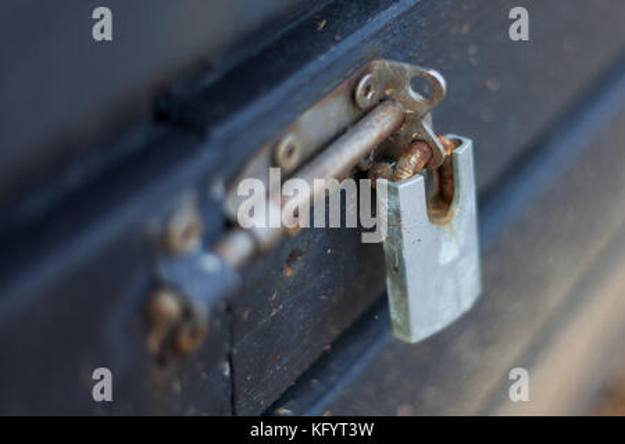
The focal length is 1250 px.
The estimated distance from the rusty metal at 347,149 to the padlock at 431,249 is 8.2 cm.
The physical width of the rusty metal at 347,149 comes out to 3.7 cm.
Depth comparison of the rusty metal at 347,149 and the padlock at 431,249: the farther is the padlock.
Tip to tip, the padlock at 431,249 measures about 7.8 cm.
